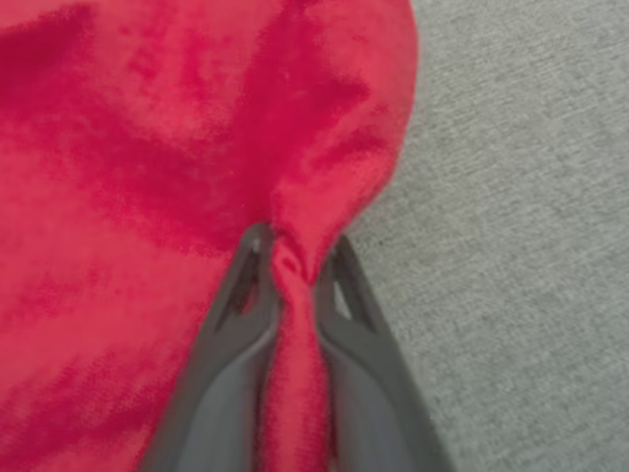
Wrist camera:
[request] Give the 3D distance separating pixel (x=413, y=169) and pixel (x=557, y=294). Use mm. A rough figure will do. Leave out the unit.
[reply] 40
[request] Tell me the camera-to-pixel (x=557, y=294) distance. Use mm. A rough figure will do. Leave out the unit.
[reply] 132
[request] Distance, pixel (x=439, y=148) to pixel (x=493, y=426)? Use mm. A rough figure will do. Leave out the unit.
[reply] 61
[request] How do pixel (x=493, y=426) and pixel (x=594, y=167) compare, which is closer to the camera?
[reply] pixel (x=493, y=426)
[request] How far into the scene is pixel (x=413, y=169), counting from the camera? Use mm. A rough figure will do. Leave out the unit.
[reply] 139
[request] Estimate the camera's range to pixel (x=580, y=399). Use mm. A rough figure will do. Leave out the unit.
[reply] 124
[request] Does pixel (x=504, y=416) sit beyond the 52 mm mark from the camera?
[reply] Yes.
